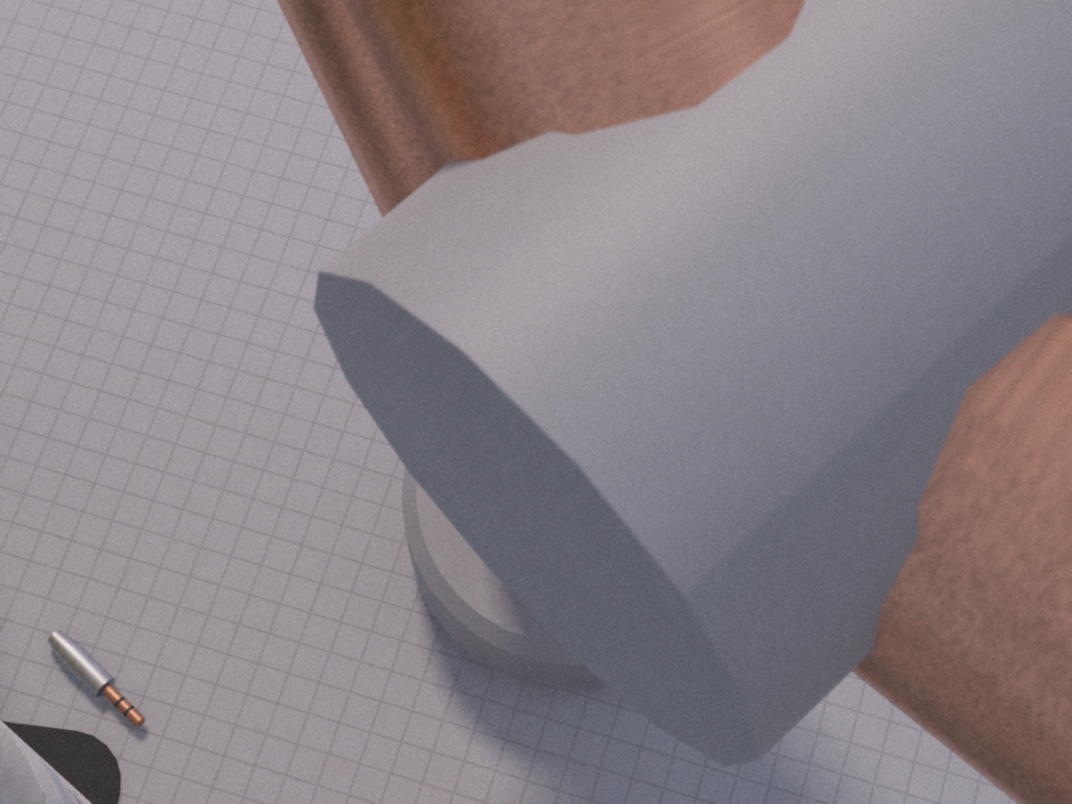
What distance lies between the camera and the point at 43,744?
0.553 meters

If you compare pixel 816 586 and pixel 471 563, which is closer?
pixel 816 586

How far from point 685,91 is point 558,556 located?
5.1 centimetres

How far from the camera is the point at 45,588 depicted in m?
0.571

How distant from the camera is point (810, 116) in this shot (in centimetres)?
20.5

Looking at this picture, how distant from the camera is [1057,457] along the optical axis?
0.205 metres

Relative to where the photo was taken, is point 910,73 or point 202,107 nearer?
point 910,73

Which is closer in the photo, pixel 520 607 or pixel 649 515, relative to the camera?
pixel 649 515

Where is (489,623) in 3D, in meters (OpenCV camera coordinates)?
(-0.012, 0.056, 0.531)

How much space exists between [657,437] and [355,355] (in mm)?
52

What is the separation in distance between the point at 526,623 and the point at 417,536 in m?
0.037

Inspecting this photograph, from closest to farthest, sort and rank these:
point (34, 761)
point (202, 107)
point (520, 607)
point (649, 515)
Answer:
point (649, 515) → point (34, 761) → point (520, 607) → point (202, 107)

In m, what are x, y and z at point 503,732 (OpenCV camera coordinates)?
(-0.009, 0.087, 0.555)

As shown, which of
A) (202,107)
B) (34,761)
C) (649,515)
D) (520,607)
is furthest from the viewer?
(202,107)

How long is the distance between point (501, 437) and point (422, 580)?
34.3 cm

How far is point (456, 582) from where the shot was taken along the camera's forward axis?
1.752ft

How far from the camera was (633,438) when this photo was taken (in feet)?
0.634

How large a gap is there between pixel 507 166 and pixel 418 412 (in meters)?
0.032

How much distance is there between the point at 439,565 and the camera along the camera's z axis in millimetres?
536

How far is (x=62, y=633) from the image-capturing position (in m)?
0.561

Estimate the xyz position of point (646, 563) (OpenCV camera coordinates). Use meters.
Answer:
(0.010, 0.015, 0.197)

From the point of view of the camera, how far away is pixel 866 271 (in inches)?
7.90

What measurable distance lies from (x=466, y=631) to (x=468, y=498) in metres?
0.301
